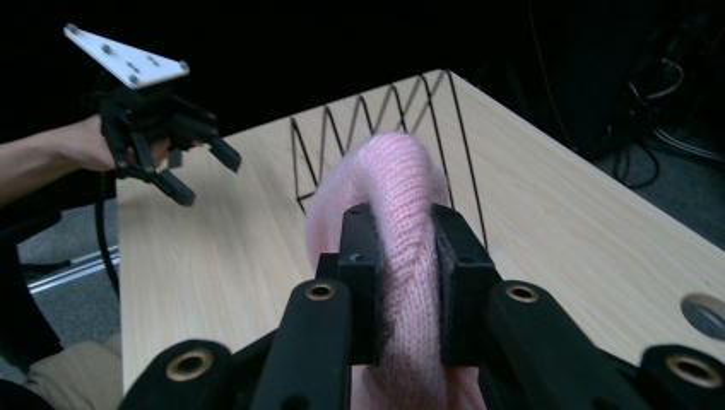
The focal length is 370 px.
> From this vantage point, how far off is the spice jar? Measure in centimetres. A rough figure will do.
No spice jar in view, so I can't say.
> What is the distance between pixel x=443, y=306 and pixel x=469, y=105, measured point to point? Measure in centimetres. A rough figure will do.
59 centimetres or so.
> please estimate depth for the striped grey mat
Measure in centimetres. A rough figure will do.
The camera can't see the striped grey mat from here.
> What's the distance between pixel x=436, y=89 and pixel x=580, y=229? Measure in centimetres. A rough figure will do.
Looks like 35 centimetres.
